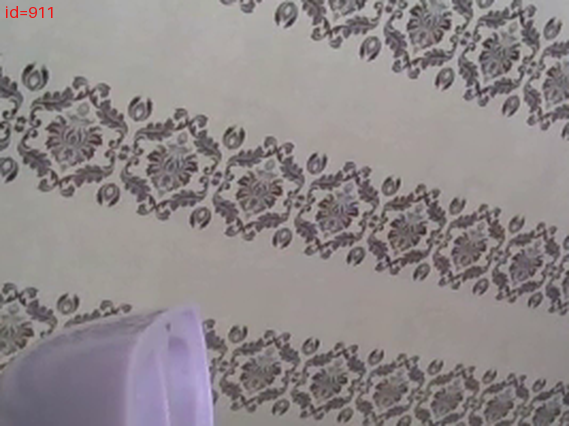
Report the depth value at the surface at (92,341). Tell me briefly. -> That's 70mm.
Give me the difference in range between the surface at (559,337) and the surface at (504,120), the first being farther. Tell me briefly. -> Just about 123mm.
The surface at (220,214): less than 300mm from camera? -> no
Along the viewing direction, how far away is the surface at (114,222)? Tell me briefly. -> Maybe 508mm.
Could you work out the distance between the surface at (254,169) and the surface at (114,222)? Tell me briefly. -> My estimate is 91mm.
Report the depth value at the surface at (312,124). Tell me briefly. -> Somewhere near 524mm.
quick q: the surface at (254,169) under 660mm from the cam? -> yes
